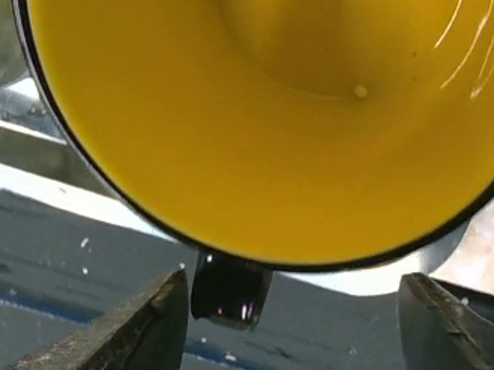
Q: Please report the left/right offset of the bright yellow cup from the gripper. Answer in cm.
A: 0.2 cm to the right
Q: Is the gripper going to be short of the bright yellow cup even after moving 10 cm in the direction it points? Write 1 for yes and 0 for no.
A: 0
